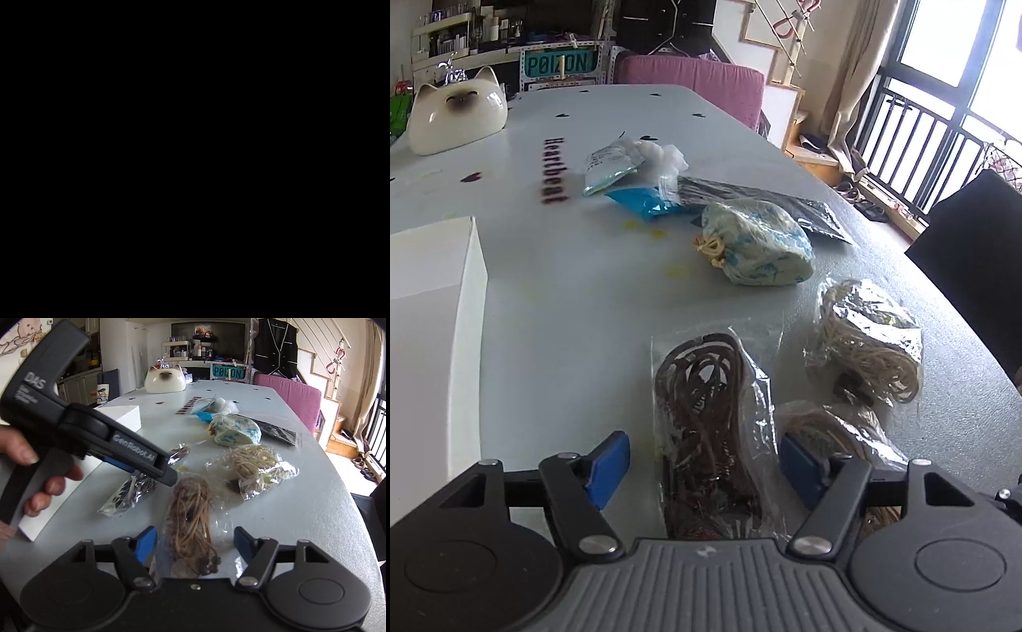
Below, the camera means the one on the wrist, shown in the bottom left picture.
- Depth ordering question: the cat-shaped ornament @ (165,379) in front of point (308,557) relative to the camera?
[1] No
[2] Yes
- [1] No
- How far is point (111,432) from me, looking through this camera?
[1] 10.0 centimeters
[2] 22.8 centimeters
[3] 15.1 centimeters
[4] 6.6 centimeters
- [1] 10.0 centimeters
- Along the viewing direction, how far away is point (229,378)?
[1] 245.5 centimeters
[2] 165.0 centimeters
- [2] 165.0 centimeters
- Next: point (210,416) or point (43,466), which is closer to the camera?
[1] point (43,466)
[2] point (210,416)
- [1] point (43,466)
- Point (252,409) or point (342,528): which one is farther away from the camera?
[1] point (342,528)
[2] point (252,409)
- [2] point (252,409)
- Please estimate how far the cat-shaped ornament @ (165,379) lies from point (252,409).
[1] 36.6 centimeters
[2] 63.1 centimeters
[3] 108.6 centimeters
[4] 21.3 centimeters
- [1] 36.6 centimeters
